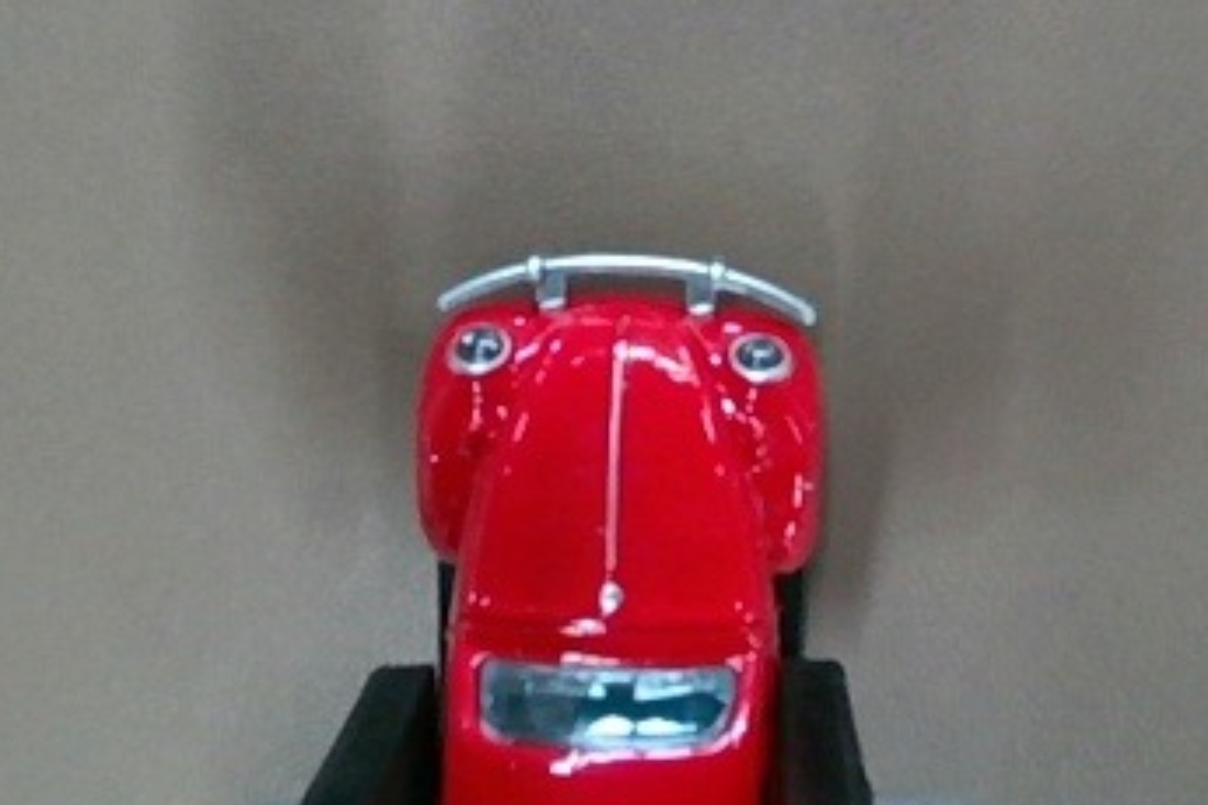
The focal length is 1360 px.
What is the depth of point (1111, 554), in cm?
17.0
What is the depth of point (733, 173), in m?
0.162
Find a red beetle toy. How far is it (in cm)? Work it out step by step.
Location: (625, 404)
Endpoints: (446, 652), (782, 652)
Size in pixels = 782 - 446 = 336 px
Real size ≈ 3.4 cm
Distance from the camera = focal length · real size / size in pixels = 1360 · 3.4 / 336 = 13.8 cm
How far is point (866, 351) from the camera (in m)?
0.166
